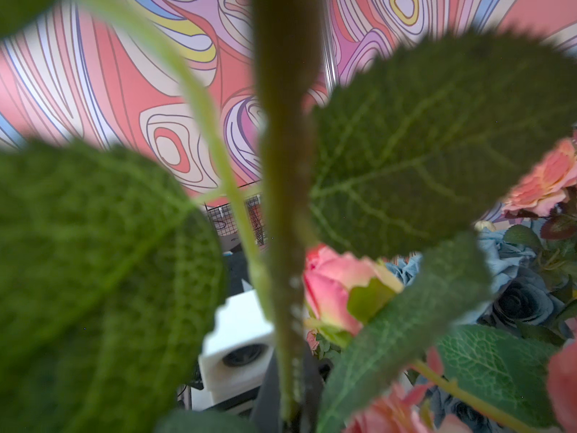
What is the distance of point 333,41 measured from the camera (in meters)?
0.841

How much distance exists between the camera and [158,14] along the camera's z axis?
0.629 m

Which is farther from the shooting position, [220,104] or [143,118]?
[220,104]

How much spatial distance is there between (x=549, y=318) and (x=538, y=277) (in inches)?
1.43

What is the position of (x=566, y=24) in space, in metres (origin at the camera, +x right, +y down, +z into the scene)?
(0.454, -0.291, 0.383)

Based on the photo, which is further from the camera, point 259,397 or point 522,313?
point 522,313

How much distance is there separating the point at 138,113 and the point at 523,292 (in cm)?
83.2

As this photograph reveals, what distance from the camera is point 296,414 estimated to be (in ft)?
0.223

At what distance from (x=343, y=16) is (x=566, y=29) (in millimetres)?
578

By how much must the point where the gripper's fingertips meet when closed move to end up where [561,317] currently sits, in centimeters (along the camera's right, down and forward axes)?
(25.3, 3.8, 12.5)

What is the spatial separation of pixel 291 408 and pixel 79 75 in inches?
31.93

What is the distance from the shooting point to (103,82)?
61.3 cm

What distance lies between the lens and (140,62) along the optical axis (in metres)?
0.634

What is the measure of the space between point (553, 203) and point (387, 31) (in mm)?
667

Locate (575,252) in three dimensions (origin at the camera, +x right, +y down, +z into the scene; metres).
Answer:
(0.286, 0.034, 0.233)

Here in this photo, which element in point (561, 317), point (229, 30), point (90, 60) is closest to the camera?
point (561, 317)

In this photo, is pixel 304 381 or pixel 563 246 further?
pixel 563 246

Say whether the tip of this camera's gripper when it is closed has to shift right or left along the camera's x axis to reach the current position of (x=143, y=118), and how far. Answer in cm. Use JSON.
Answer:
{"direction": "left", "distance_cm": 39.3}

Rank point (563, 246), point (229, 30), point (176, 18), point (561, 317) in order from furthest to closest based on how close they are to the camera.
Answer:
point (229, 30) → point (176, 18) → point (563, 246) → point (561, 317)

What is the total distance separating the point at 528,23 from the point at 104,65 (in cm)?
89.9

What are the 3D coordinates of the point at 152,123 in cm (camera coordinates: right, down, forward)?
(-37.3, -23.9, 67.7)

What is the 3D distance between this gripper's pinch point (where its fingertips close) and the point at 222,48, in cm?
80.7

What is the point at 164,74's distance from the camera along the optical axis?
66.3cm

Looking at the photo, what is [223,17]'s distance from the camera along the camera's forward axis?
679mm

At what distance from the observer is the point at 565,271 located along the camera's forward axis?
24.5 centimetres

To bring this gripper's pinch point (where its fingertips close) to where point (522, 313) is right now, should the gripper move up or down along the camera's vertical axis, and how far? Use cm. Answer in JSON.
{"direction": "down", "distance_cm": 3.9}

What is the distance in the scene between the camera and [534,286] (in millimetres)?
236
